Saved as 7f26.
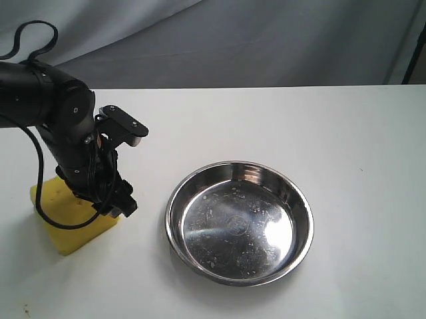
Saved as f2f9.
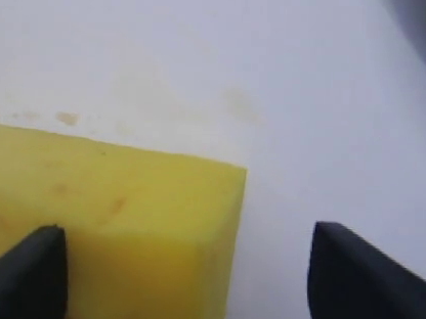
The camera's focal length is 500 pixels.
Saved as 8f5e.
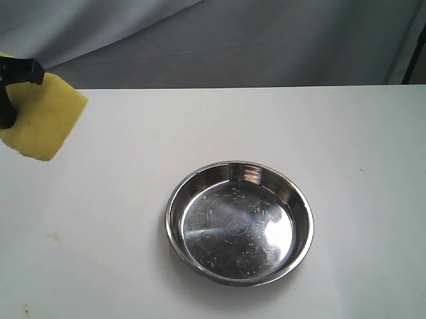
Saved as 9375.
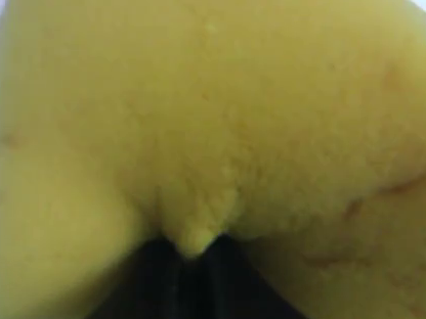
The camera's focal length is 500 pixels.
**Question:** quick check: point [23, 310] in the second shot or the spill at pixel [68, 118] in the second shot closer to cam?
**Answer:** Point [23, 310] in the second shot.

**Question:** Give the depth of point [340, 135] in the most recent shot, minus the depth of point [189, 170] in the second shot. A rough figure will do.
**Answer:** -60 mm.

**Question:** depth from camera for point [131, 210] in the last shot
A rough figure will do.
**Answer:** About 106 mm.

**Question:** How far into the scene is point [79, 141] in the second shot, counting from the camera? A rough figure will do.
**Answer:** About 173 mm.

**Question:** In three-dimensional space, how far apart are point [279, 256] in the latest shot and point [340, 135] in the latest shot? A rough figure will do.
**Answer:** About 28 mm.

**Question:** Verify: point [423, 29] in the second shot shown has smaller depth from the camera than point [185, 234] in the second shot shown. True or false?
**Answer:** False.

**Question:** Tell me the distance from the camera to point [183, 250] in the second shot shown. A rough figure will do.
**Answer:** About 111 mm.

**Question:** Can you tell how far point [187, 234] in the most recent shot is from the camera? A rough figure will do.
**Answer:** About 105 mm.

